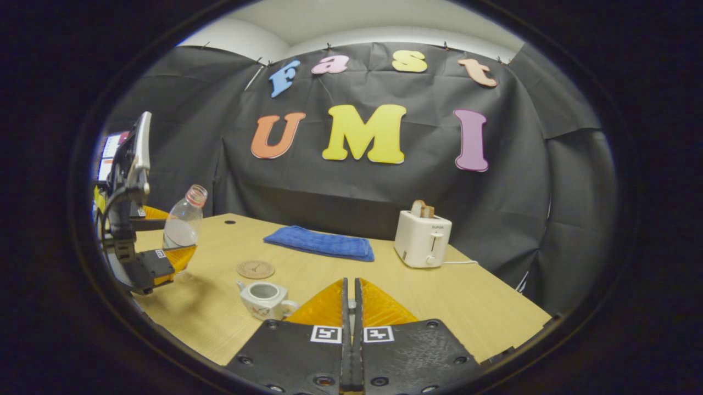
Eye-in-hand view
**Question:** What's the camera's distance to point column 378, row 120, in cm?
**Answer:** 66.4 cm

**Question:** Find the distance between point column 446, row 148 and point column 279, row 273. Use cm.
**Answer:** 72.8 cm

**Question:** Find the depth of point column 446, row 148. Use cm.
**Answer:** 59.2 cm

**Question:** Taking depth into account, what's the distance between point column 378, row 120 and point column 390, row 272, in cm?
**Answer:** 64.5 cm

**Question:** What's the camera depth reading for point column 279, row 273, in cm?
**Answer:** 37.0 cm

